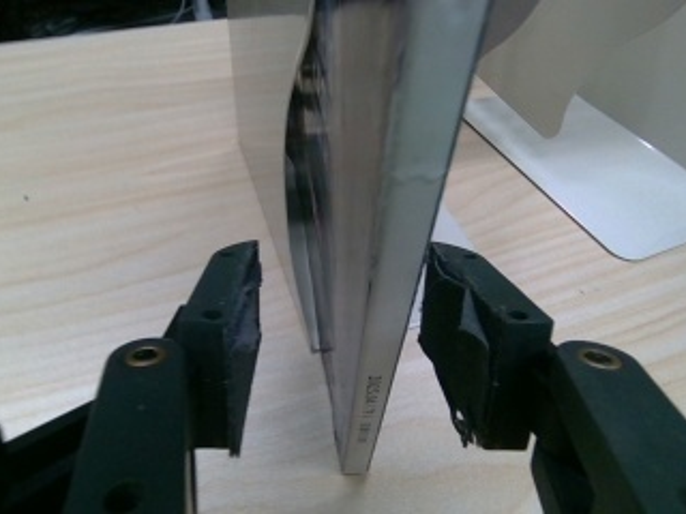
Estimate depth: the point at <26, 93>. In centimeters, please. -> 27.2 centimeters
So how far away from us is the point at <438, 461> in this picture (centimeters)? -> 15.5 centimeters
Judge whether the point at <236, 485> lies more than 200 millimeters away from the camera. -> no
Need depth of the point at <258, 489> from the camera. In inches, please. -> 5.6 inches
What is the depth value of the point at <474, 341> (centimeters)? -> 8.3 centimeters
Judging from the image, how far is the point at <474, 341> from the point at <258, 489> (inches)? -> 3.8 inches
